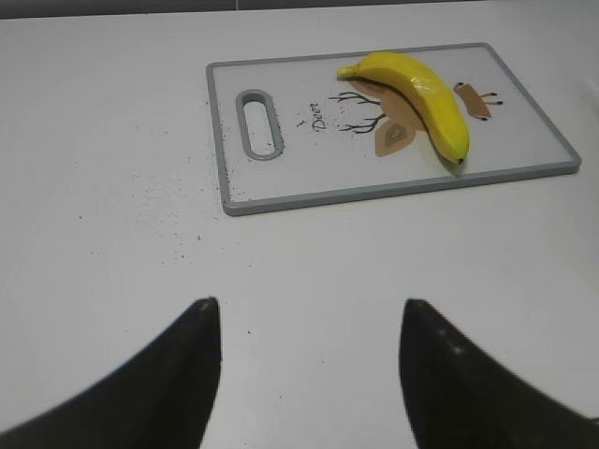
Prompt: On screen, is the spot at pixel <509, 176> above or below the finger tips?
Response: above

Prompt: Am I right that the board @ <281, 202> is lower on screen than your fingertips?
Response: no

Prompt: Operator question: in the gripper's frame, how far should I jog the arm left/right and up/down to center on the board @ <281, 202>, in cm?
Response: 2.3 centimeters left; 6.5 centimeters down

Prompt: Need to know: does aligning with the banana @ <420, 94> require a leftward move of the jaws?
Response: no

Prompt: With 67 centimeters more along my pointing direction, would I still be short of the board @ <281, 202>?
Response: no

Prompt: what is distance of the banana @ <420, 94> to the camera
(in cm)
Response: 47.2 centimeters

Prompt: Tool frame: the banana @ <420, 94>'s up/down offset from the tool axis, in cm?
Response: 2.0 centimeters up

